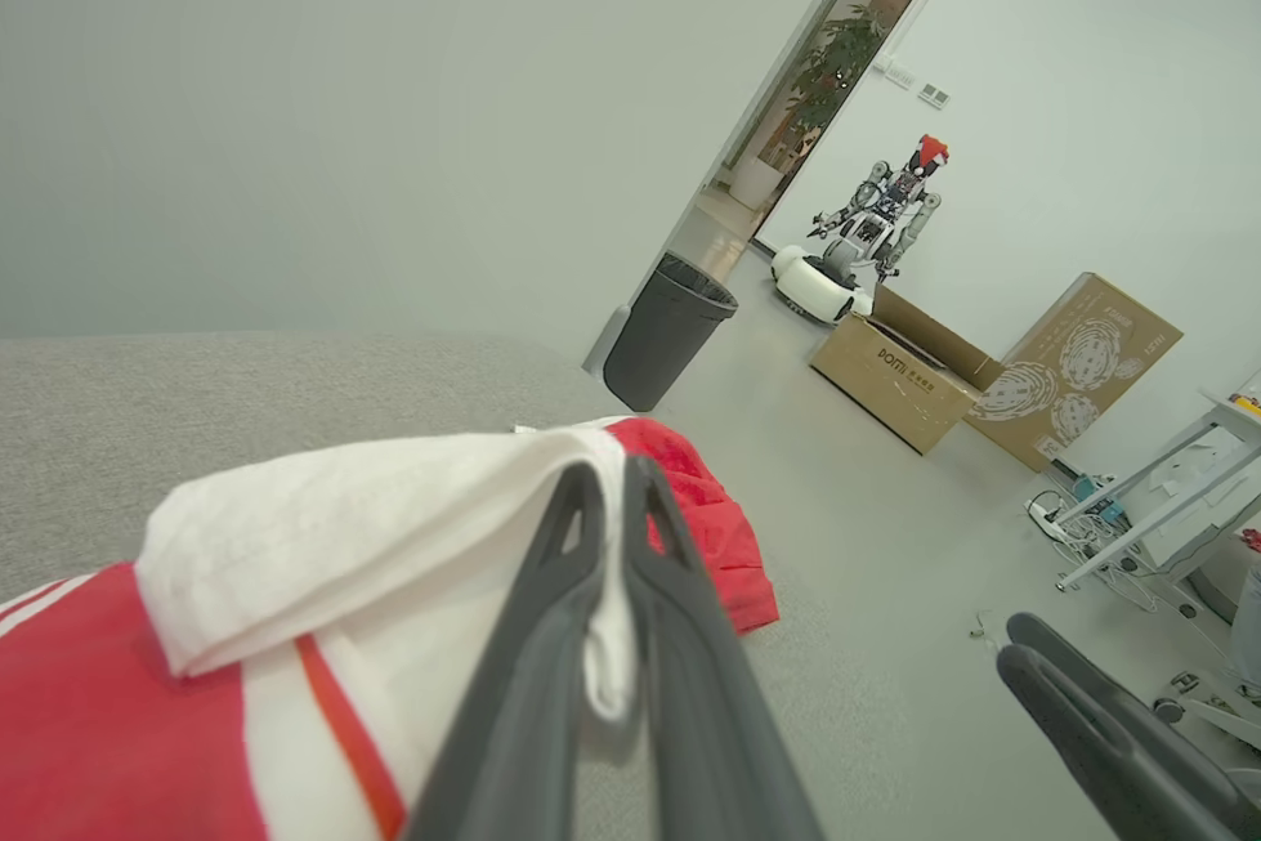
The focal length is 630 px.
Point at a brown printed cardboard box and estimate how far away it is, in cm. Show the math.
Pixel: (1099, 339)
Endpoints: (1028, 333), (1107, 407)
Size in the image = sqrt((1107 - 1028)**2 + (407 - 333)**2) = 108 px
Physical size ~ 51.1 cm
Distance = focal length * physical size / size in the image = 630 * 51.1 / 108 = 298.1 cm
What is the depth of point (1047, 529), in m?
2.327
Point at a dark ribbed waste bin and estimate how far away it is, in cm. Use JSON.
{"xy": [680, 307], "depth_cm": 127.2}
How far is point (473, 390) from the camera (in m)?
0.470
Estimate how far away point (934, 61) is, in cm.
330.4
